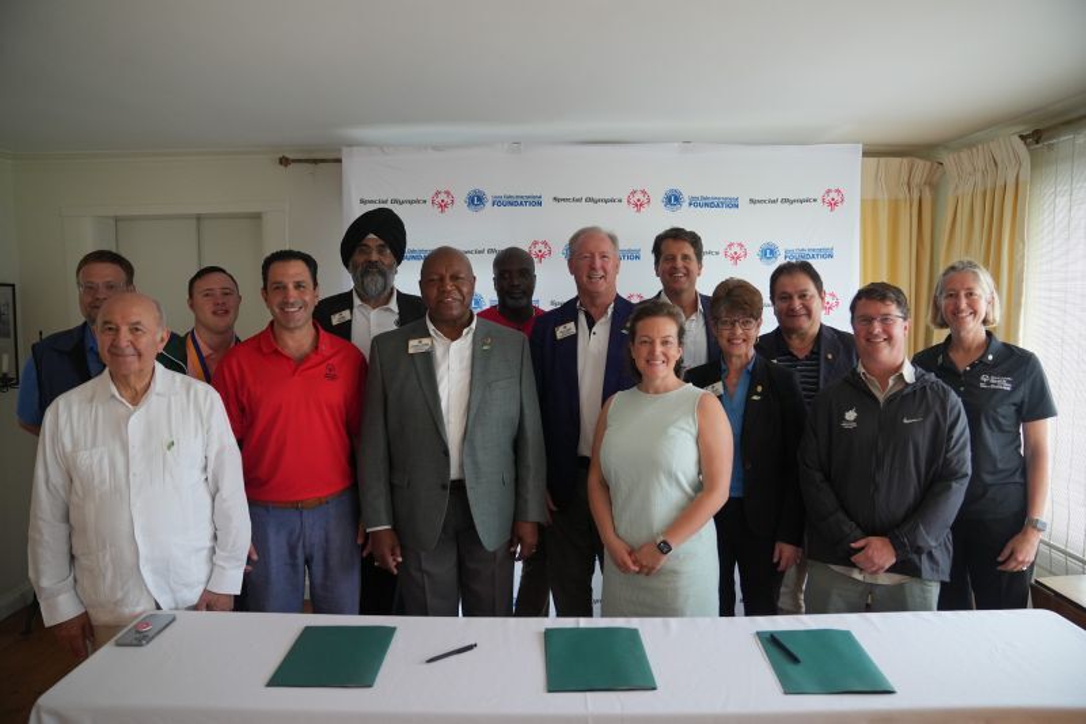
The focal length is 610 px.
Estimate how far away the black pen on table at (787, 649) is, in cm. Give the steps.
Opposite edges: (769, 633), (800, 663)
True size ~ 9.6 cm
Size in the image = sqrt((800 - 769)**2 + (663 - 633)**2) = 43 px
Depth = focal length * true size / size in the image = 610 * 9.6 / 43 = 136.2 cm
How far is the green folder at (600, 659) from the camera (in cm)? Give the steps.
Opposite edges: (544, 660), (647, 658)
True size ~ 22.7 cm
Size in the image = sqrt((647 - 544)**2 + (660 - 658)**2) = 103 px
Depth = focal length * true size / size in the image = 610 * 22.7 / 103 = 134.4 cm
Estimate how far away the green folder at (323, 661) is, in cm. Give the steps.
Opposite edges: (266, 686), (395, 628)
True size ~ 31.6 cm
Size in the image = sqrt((395 - 266)**2 + (686 - 628)**2) = 141 px
Depth = focal length * true size / size in the image = 610 * 31.6 / 141 = 136.7 cm
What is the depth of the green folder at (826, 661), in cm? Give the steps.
Opposite edges: (756, 632), (895, 691)
True size ~ 32.6 cm
Size in the image = sqrt((895 - 756)**2 + (691 - 632)**2) = 151 px
Depth = focal length * true size / size in the image = 610 * 32.6 / 151 = 131.7 cm
